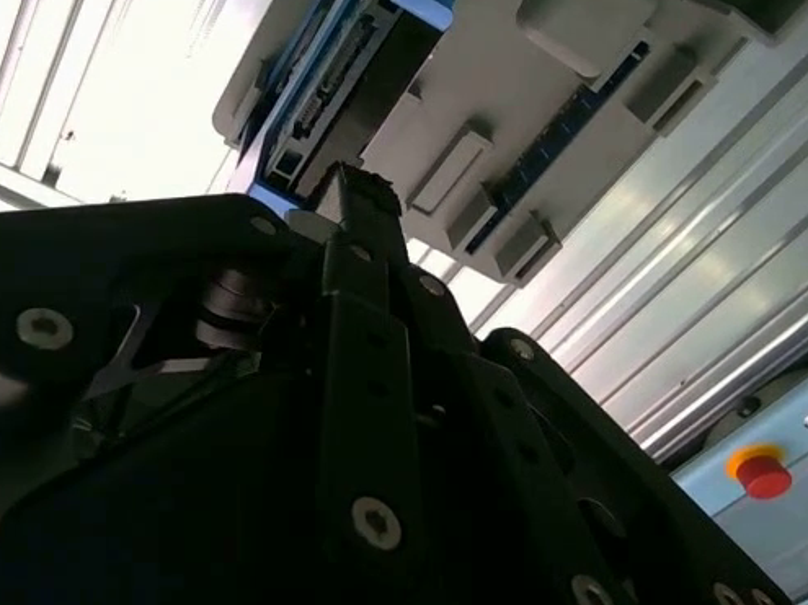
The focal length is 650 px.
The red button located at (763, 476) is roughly 3 centimeters across.
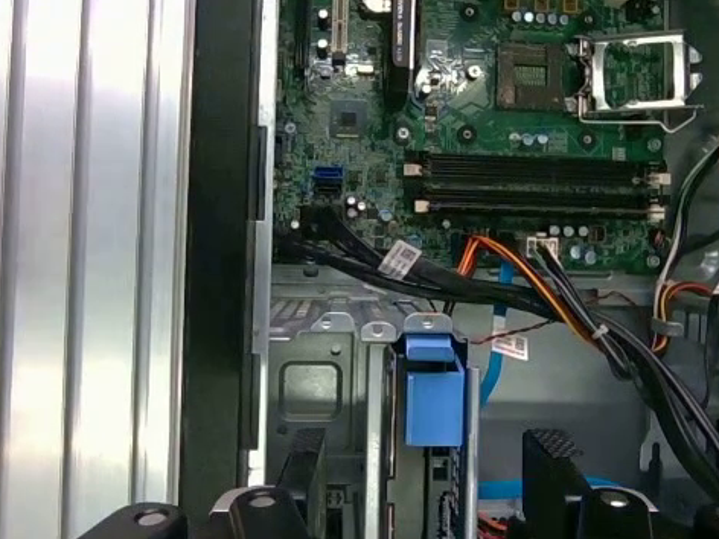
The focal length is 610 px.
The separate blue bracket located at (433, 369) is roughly 2 centimeters across.
